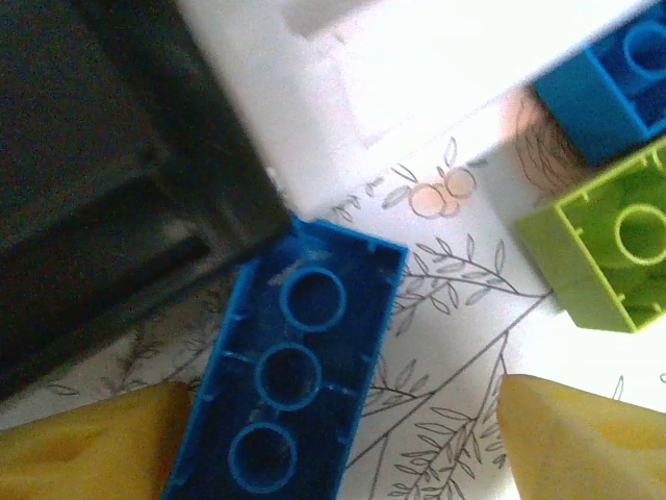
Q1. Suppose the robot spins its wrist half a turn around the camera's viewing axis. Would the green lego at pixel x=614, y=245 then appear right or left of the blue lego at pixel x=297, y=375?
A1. left

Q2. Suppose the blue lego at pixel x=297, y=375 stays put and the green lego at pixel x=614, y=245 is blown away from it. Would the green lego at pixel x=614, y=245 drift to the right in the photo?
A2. yes

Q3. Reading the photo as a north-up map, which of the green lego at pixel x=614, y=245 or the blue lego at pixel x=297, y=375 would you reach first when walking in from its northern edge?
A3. the green lego

